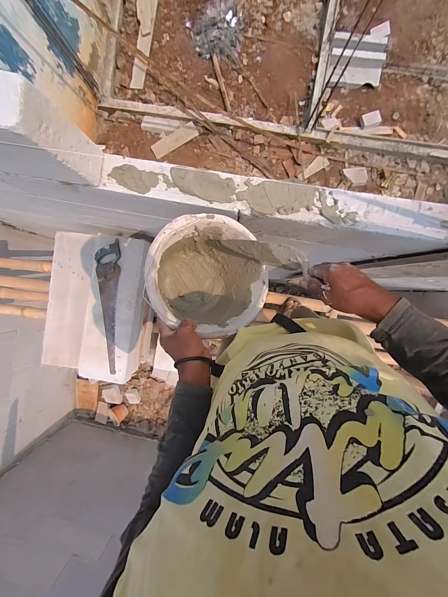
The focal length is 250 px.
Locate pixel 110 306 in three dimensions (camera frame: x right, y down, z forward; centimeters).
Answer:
(-47.3, 3.4, 105.3)

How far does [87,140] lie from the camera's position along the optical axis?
47.3 cm

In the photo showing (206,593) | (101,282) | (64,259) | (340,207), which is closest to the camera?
(206,593)

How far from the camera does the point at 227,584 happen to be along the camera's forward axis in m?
0.13

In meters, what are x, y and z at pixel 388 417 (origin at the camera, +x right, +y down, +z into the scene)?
(0.120, 0.088, 0.185)

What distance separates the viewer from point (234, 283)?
63.3 centimetres

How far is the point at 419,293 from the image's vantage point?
1612 millimetres

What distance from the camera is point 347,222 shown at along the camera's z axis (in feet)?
1.69

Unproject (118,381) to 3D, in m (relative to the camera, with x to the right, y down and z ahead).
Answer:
(-0.443, 0.350, 1.063)

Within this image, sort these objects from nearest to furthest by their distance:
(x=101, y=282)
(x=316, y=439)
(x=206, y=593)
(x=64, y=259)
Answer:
(x=206, y=593), (x=316, y=439), (x=101, y=282), (x=64, y=259)

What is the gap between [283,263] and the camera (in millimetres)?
496

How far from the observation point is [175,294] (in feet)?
2.05

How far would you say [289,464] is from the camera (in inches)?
7.27

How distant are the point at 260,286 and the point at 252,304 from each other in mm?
45

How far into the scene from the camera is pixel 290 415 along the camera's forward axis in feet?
0.74

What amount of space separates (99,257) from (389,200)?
98.9 cm

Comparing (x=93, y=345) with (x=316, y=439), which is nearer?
(x=316, y=439)

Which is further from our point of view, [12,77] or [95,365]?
[95,365]

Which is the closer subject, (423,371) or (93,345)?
(423,371)

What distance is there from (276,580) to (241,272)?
0.52m

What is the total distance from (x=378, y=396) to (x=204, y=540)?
0.17m

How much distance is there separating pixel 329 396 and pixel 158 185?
501 millimetres

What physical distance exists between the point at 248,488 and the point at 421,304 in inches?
70.82
